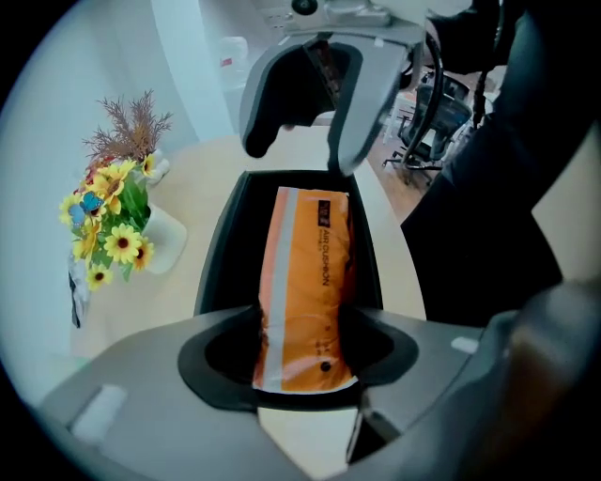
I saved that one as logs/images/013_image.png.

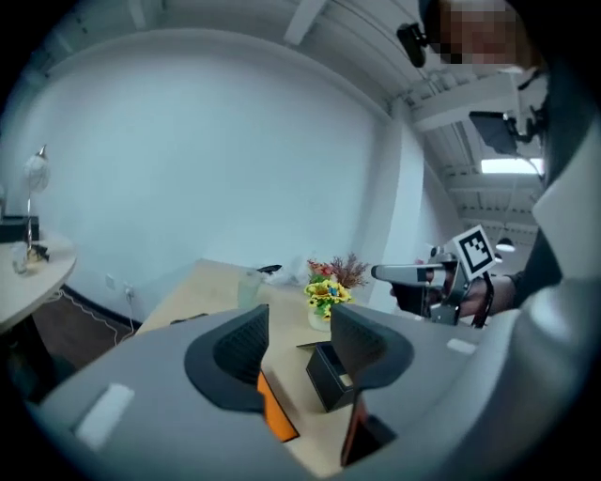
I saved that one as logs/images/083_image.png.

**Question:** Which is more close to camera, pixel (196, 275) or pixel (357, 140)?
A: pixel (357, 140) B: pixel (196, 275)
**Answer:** B

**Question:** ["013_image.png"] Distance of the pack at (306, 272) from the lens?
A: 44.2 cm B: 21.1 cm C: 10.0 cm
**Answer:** C

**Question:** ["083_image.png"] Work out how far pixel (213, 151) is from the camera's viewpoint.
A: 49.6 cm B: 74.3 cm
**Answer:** B

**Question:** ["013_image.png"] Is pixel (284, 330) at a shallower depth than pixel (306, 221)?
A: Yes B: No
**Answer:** A

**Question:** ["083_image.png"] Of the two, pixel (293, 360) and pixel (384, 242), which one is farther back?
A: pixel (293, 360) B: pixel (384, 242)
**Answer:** B

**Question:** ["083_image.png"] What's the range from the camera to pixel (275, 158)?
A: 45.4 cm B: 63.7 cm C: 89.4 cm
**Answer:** C

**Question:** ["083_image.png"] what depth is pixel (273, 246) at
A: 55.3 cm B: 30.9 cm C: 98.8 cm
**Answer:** C

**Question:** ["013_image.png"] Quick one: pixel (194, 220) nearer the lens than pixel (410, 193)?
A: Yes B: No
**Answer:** A

